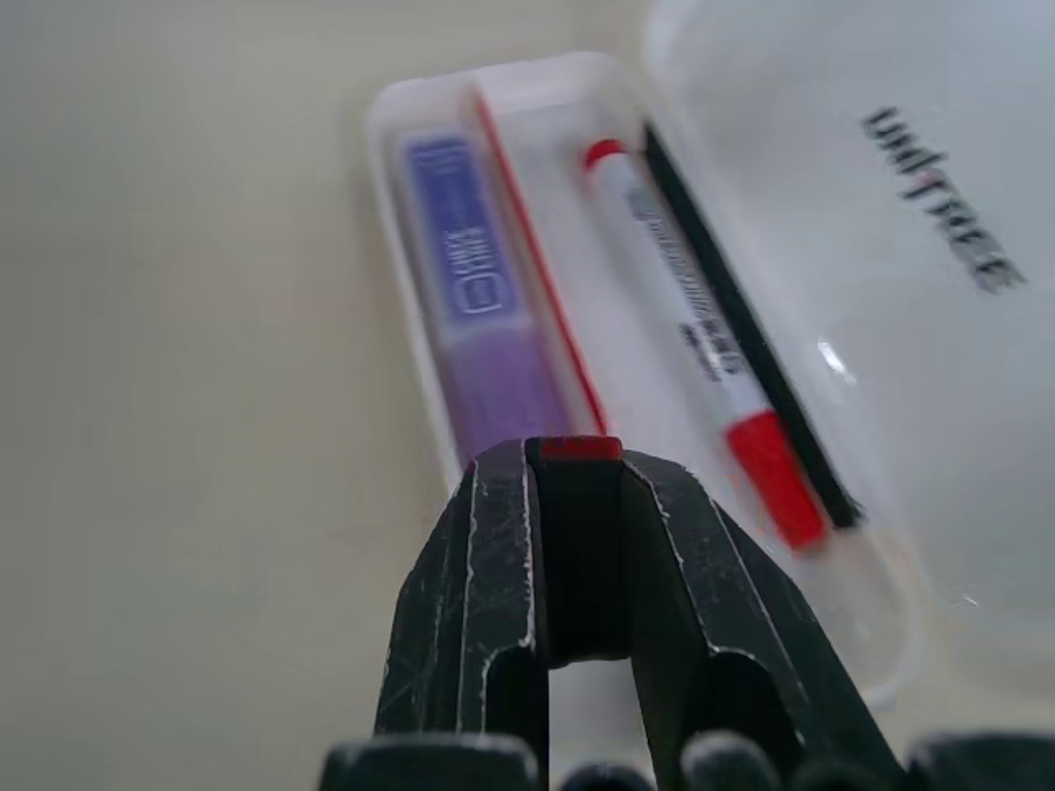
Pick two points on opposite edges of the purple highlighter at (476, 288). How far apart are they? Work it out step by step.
Physical span ≈ 2.5 cm
Edges: (426, 302), (517, 278)
Apparent span = √((517 − 426)² + (302 − 278)²) = 94 px
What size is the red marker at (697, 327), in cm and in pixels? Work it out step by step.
Physical span ≈ 12.7 cm
Edges: (597, 144), (815, 543)
Apparent span = √((815 − 597)² + (543 − 144)²) = 455 px
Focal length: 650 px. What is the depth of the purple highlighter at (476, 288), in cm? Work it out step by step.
Distance from the camera = focal length × physical span ÷ apparent span = 650 × 2.5 ÷ 94 = 17.3 cm
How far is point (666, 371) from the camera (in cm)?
17.2
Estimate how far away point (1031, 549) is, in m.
0.129
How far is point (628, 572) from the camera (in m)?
0.082
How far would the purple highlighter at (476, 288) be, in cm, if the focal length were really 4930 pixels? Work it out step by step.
Distance from the camera = focal length × physical span ÷ apparent span = 4930 × 2.5 ÷ 94 = 131.1 cm
